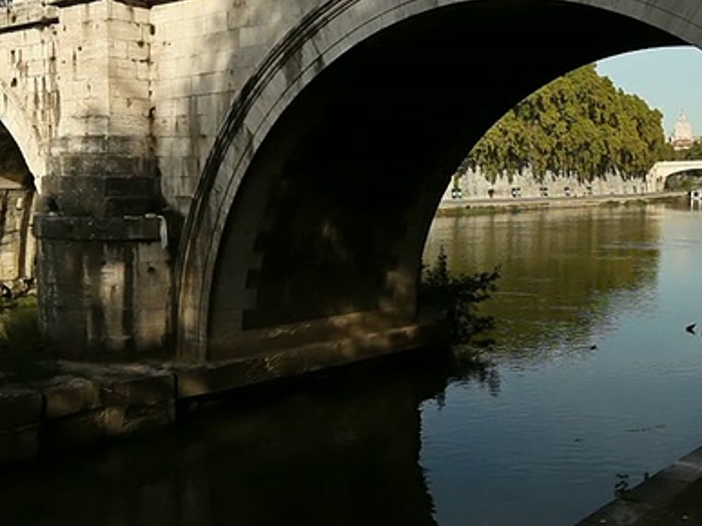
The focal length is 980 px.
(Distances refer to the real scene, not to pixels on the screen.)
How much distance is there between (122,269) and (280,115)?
2525mm

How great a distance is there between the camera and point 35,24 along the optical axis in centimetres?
1280

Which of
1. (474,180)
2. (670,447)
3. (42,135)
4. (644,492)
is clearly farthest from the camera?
(474,180)

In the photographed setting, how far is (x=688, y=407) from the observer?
1126cm

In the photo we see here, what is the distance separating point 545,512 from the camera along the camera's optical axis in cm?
801

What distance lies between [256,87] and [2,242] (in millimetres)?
11405

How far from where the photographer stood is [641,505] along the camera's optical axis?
235 inches

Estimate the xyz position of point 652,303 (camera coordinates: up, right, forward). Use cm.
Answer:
(-79, 581, 1911)

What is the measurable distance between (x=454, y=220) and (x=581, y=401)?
103ft

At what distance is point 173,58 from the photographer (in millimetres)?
10938

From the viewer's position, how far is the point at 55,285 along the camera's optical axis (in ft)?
35.7

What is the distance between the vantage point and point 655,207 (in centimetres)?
6019

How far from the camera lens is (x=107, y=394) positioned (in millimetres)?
9851

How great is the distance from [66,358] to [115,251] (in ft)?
4.56

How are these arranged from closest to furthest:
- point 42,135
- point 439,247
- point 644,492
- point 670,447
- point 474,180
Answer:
1. point 644,492
2. point 670,447
3. point 42,135
4. point 439,247
5. point 474,180

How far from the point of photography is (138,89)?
11022 mm

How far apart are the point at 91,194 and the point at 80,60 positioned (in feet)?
5.03

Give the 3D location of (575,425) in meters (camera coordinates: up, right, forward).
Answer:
(-1.73, 2.39, 10.52)

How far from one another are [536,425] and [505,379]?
2.20 metres

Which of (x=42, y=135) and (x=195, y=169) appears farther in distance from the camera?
(x=42, y=135)

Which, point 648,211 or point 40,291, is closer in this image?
point 40,291

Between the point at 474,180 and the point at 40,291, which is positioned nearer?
the point at 40,291

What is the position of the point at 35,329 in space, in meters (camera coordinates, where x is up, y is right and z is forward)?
(-0.92, -4.38, 13.49)
